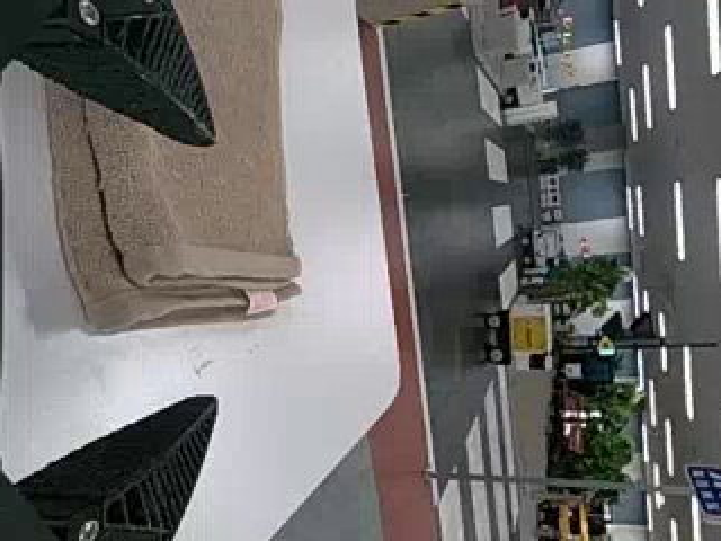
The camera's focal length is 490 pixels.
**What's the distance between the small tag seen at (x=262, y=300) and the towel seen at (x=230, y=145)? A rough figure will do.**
~10 centimeters

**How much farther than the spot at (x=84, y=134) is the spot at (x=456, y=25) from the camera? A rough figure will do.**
~503 centimeters

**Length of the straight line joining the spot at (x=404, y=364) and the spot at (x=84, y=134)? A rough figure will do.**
~289 centimeters

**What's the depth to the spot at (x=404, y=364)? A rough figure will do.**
~302 centimeters

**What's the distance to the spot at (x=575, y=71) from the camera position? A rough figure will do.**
~1226 centimeters

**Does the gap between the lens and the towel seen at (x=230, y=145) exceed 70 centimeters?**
no

